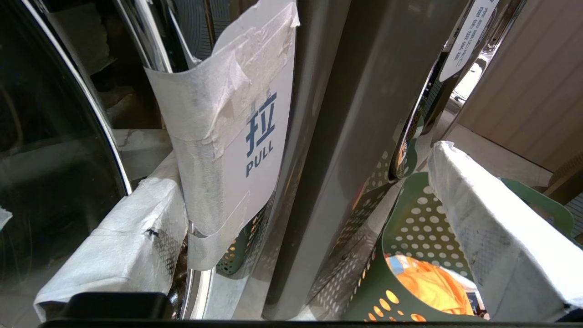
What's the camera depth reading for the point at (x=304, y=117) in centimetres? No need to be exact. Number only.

19

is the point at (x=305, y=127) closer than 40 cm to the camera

Yep

